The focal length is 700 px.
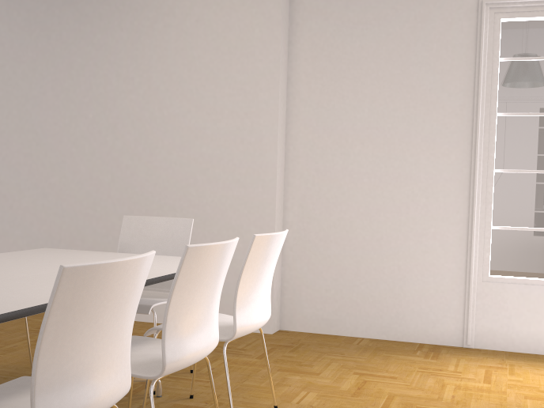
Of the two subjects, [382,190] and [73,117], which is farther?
[73,117]

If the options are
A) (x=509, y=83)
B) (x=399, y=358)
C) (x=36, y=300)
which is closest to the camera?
(x=36, y=300)

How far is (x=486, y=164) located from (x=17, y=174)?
3.89 meters

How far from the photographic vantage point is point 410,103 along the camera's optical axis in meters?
5.18

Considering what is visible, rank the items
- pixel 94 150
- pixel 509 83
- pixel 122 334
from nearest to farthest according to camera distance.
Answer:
1. pixel 122 334
2. pixel 509 83
3. pixel 94 150

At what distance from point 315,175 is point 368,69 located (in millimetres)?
889

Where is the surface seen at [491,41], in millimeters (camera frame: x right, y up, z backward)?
(1564, 1157, -4986)

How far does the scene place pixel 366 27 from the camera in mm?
5278

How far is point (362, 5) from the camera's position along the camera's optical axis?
17.3 feet

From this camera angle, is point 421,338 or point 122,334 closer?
point 122,334

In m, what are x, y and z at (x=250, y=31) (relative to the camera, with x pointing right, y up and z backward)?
(-0.16, 1.31, -5.39)

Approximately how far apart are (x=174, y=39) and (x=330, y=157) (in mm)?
1549

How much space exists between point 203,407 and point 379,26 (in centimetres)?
312

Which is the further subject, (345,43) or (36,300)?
(345,43)

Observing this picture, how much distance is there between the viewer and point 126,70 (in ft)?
18.8

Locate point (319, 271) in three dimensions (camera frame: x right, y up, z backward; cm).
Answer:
(37, -53, -542)

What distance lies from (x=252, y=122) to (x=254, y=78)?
1.10ft

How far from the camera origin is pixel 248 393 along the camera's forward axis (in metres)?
3.82

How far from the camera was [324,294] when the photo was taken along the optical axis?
541 cm

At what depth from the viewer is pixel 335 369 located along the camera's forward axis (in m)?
4.36

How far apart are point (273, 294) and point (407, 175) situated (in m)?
1.36

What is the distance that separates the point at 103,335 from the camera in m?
2.01

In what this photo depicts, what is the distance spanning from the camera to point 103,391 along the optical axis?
6.63 feet
